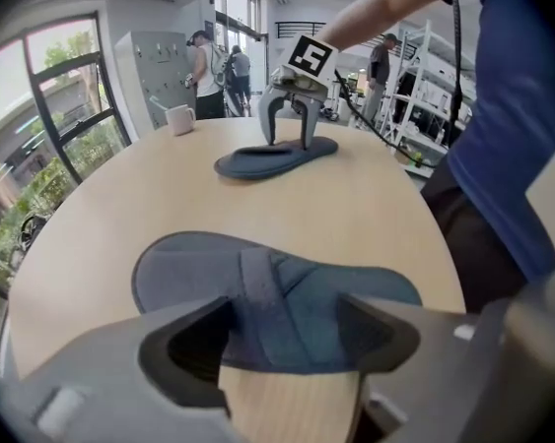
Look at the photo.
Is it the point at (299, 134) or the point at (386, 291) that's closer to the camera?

the point at (386, 291)

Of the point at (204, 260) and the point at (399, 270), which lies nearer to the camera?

the point at (204, 260)

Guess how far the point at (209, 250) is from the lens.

about 10.7 centimeters

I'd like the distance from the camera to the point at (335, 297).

about 9.4 centimeters

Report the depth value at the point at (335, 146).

about 30.2 centimeters

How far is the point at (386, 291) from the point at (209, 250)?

about 14.4 centimeters

